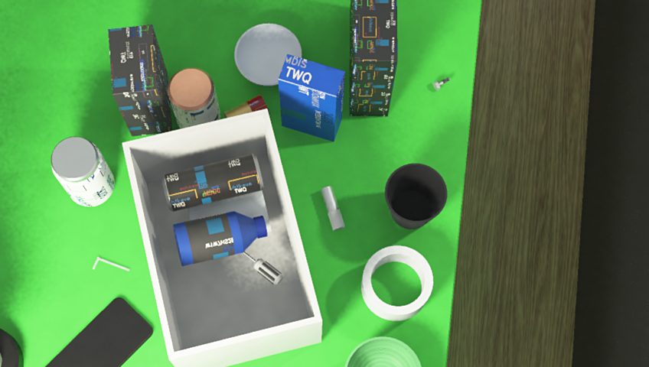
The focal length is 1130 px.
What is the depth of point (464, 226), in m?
2.35
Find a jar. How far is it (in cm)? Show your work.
Pixel: (82, 171)
Endpoints: (62, 184), (102, 157)
Apparent size = sqrt((102 - 62)^2 + (184 - 157)^2) = 48 px
Physical size: about 6.7 cm
Depth = focal length * physical size / apparent size = 1130 * 6.7 / 48 = 157.7 cm
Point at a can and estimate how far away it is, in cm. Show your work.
Pixel: (193, 97)
Endpoints: (170, 101), (215, 90)
Apparent size = sqrt((215 - 170)^2 + (101 - 90)^2) = 46 px
Physical size: about 6.4 cm
Depth = focal length * physical size / apparent size = 1130 * 6.4 / 46 = 157.2 cm
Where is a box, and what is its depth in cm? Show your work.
Pixel: (372, 56)
Endpoints: (350, 58), (397, 58)
Apparent size = 397 - 350 = 47 px
Physical size: about 6.4 cm
Depth = focal length * physical size / apparent size = 1130 * 6.4 / 47 = 153.9 cm
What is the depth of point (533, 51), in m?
2.47
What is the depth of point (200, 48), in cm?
174.2
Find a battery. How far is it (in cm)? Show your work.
Pixel: (332, 209)
Endpoints: (326, 187), (339, 230)
Apparent size = sqrt((339 - 326)^2 + (230 - 187)^2) = 45 px
Physical size: about 6.6 cm
Depth = focal length * physical size / apparent size = 1130 * 6.6 / 45 = 165.7 cm
